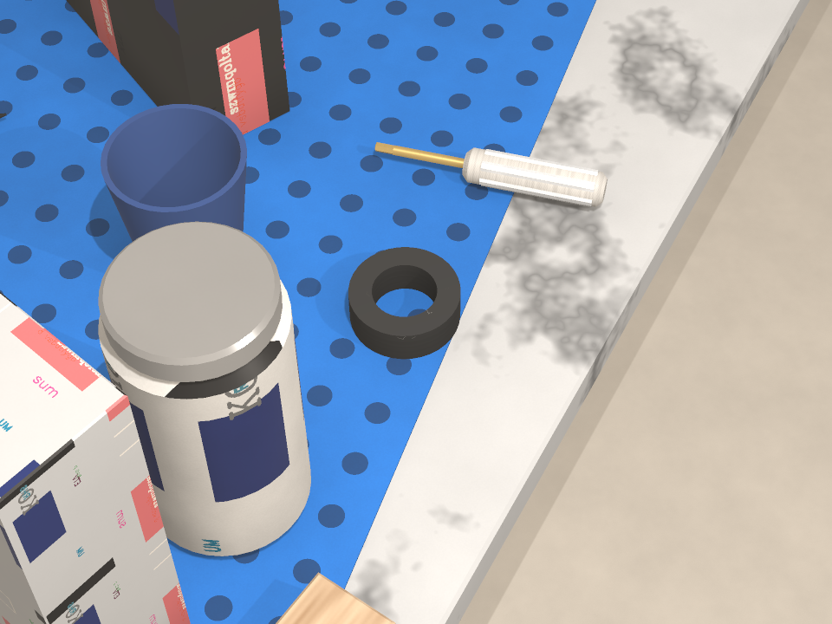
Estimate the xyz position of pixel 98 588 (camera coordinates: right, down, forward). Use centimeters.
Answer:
(-11.9, 10.4, 59.9)

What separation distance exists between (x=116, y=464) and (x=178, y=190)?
27.0cm

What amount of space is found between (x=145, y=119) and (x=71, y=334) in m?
0.113

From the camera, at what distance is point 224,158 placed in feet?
2.556

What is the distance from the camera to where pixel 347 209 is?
83.4cm

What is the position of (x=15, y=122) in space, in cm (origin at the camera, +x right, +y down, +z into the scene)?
(-22.0, -10.4, 87.4)

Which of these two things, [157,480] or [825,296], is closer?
[157,480]

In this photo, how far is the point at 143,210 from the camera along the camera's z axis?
0.730 meters

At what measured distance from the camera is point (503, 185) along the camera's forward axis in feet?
2.721

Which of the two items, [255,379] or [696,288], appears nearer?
[255,379]

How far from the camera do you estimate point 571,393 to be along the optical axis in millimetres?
765

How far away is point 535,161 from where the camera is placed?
2.712 ft

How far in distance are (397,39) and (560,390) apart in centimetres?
25.4

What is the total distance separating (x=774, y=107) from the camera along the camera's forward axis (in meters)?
1.763

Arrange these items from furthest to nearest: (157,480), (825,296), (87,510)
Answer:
(825,296)
(157,480)
(87,510)

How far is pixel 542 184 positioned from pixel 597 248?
0.044 meters

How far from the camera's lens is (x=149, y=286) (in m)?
0.613
